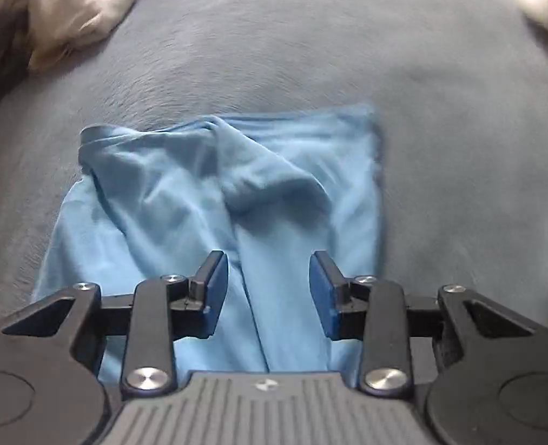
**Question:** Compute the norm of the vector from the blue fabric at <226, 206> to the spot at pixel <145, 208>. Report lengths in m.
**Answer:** 0.07 m.

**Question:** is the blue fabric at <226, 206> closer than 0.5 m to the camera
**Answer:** Yes.

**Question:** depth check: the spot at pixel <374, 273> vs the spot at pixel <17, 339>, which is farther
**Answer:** The spot at pixel <374, 273>.

